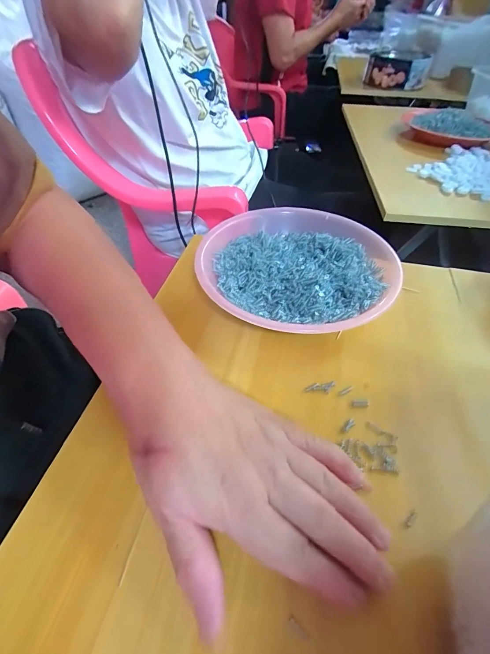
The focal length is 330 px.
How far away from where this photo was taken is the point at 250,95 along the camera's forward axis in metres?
1.28

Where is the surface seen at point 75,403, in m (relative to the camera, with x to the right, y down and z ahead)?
(-0.156, 0.070, 0.301)

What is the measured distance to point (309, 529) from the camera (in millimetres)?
165

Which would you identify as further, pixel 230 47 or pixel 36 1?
pixel 230 47

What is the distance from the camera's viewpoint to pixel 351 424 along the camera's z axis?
0.760ft

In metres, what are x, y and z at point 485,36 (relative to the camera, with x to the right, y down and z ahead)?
(0.796, -0.961, 1.084)

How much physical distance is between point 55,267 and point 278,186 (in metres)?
0.57

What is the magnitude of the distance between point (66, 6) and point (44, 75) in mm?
353

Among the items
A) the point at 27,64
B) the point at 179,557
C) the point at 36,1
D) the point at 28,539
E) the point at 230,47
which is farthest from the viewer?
the point at 230,47

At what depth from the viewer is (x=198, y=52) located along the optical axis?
26.42 inches

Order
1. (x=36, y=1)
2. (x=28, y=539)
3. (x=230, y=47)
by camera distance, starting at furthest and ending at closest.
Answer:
1. (x=230, y=47)
2. (x=36, y=1)
3. (x=28, y=539)

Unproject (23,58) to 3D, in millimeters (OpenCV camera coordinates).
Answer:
(-397, -480, 585)

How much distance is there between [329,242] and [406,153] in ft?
1.62

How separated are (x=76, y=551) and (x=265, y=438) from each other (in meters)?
0.12

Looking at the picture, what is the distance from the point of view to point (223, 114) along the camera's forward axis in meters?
0.72

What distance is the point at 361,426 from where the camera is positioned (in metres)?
0.23

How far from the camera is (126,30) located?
33.3cm

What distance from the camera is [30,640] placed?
0.518ft

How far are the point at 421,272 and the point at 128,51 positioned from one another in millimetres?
393

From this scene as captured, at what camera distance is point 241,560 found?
17.2cm

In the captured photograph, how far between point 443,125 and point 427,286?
515 millimetres

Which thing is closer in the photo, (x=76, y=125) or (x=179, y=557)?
(x=179, y=557)

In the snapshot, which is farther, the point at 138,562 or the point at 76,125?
the point at 76,125
